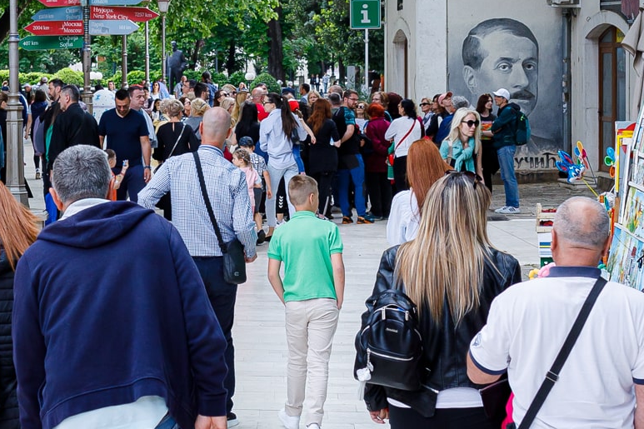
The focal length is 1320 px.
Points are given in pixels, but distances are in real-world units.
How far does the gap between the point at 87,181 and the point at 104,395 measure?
70 centimetres

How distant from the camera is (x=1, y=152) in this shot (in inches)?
632

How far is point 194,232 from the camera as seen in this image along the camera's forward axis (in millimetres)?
7769

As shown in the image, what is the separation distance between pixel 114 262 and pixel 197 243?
12.2 ft

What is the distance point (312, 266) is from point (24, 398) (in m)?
3.49

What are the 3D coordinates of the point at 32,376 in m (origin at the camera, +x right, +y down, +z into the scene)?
(-0.90, 0.50, 4.14)

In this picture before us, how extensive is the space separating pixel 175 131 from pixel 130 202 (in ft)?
34.3

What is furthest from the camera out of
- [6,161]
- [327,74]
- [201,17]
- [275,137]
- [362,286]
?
[327,74]

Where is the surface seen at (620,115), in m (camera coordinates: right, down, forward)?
(5.32, -1.77, 23.58)

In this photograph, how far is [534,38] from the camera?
25905 millimetres

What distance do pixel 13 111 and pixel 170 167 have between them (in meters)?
12.4

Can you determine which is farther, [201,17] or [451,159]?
[201,17]

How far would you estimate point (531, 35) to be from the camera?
25.9 metres

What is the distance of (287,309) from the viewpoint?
7.78 m

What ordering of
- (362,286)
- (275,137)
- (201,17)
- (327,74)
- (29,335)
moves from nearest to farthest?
1. (29,335)
2. (362,286)
3. (275,137)
4. (201,17)
5. (327,74)

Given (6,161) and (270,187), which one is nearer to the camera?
(270,187)

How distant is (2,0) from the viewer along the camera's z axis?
117 feet

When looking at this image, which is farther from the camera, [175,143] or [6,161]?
[6,161]

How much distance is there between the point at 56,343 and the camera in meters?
4.03

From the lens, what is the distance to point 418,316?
15.4ft

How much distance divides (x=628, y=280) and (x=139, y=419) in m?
6.94

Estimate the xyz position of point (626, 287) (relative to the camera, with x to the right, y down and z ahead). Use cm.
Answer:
(94, 23, 408)

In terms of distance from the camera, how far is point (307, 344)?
7.75 metres
